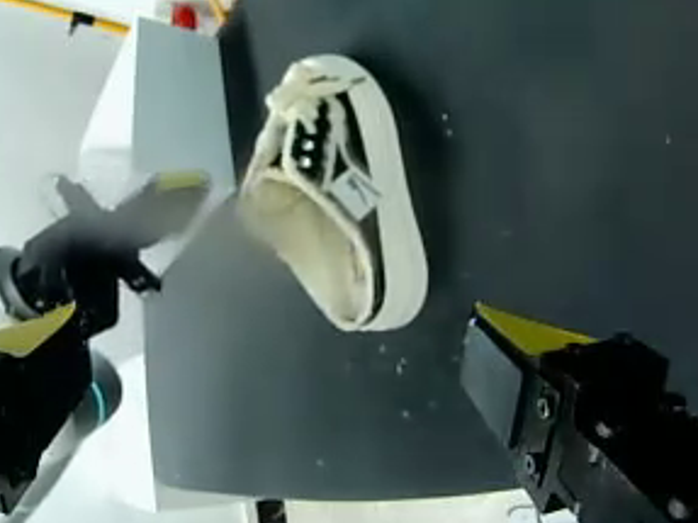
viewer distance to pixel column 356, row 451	42.9 centimeters.
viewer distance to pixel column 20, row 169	163.5 centimeters.
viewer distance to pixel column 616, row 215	26.7 centimeters.
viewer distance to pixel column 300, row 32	55.2 centimeters.
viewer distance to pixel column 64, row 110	181.5 centimeters.
